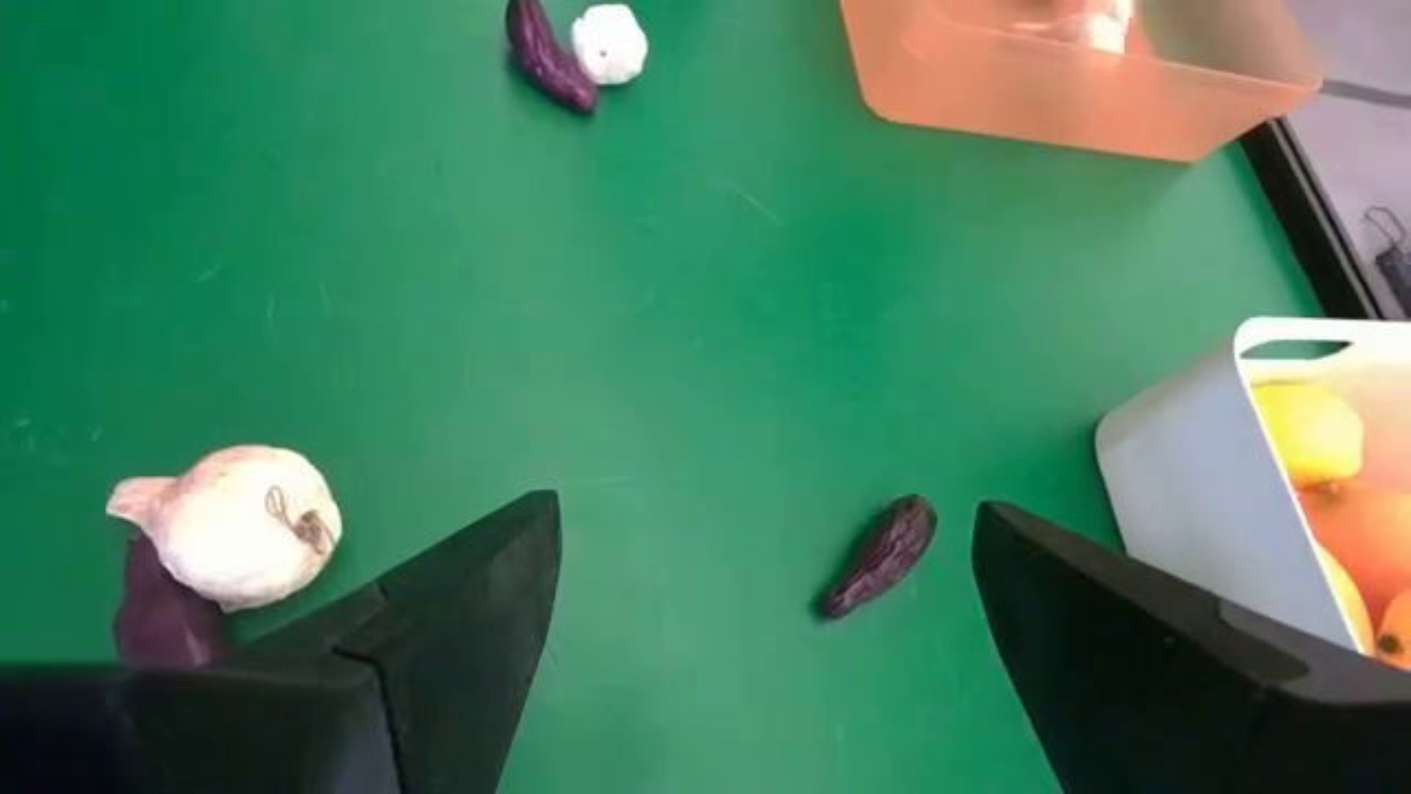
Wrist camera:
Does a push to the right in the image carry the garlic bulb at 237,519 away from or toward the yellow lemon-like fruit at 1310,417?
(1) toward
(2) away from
1
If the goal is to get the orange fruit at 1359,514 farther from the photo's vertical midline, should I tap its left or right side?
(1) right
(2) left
2
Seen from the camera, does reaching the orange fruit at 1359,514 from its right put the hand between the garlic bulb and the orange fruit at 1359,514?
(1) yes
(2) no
2
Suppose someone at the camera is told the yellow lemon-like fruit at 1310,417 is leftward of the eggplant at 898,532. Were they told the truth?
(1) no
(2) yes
1
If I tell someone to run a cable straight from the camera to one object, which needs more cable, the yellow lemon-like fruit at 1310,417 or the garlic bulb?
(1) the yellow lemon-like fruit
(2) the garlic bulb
1
